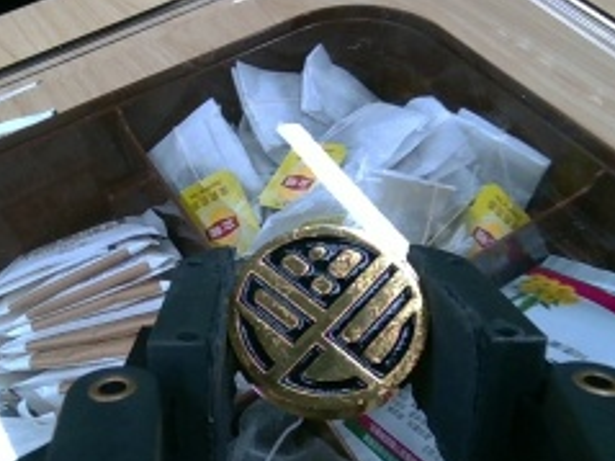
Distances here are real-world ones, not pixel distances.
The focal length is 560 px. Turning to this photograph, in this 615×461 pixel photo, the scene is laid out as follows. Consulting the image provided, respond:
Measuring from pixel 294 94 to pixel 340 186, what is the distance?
0.204ft

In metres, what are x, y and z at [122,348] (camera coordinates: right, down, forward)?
(-0.055, 0.035, 0.163)

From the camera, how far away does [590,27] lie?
340mm

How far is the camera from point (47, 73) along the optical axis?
0.32 metres

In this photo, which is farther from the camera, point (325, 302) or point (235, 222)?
point (235, 222)

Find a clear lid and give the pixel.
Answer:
(554, 37)

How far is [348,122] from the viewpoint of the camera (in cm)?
21.9

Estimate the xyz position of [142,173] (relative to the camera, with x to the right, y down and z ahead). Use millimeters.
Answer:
(-64, -22, 213)

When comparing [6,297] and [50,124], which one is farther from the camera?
[50,124]

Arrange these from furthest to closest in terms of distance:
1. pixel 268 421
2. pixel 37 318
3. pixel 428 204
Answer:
pixel 428 204 > pixel 37 318 > pixel 268 421

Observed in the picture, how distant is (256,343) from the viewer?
8.7 cm

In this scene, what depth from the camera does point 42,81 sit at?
0.32 meters

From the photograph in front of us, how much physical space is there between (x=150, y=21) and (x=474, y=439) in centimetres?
33.9

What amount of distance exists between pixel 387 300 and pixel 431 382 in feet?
0.05

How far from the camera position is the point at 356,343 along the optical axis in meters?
0.09

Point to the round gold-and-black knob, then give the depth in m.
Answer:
[325, 325], 0.088 m

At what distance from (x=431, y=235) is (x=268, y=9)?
0.22 metres

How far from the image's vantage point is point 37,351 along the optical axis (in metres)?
0.16

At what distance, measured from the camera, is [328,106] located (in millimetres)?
233
